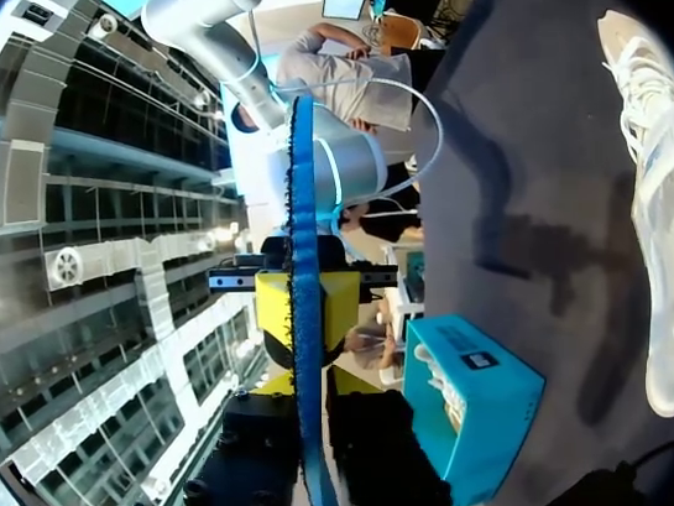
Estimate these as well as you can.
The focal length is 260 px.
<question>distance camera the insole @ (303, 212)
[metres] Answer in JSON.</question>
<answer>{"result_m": 0.07}</answer>
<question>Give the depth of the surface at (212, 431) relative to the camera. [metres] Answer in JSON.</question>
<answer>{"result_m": 4.60}</answer>
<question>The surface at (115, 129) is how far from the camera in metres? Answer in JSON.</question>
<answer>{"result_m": 3.18}</answer>
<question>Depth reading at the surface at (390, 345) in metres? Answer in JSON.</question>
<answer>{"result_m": 1.77}</answer>
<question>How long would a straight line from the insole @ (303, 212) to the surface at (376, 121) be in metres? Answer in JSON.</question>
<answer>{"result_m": 1.06}</answer>
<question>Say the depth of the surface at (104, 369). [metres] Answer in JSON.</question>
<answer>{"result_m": 2.65}</answer>
